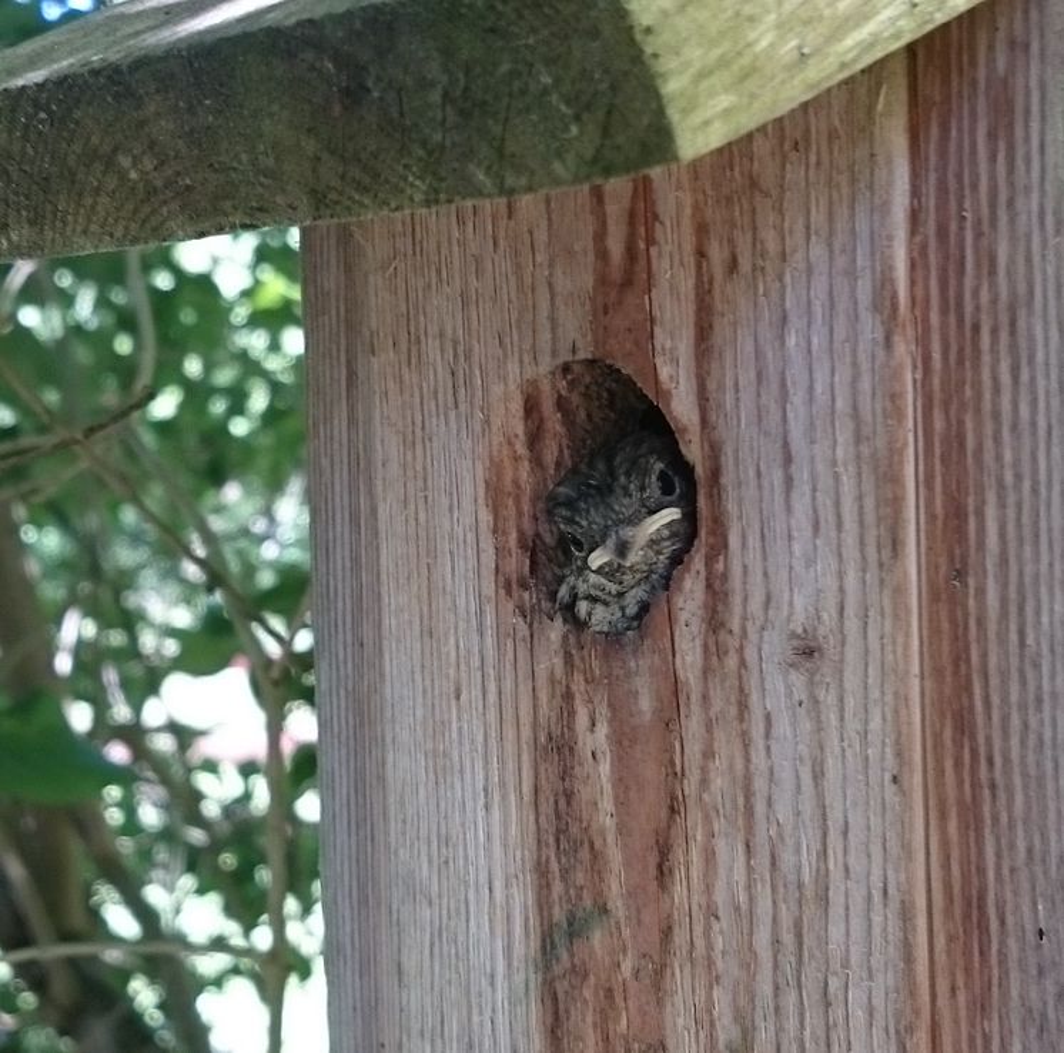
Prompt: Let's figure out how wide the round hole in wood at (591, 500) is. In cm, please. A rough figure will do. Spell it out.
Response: Three centimetres

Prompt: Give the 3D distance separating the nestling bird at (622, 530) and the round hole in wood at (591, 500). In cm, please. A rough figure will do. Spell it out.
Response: One centimetre

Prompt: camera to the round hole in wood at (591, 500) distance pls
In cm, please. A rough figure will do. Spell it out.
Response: Thirty-eight centimetres

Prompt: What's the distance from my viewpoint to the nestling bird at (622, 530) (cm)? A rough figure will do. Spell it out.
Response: Thirty-seven centimetres

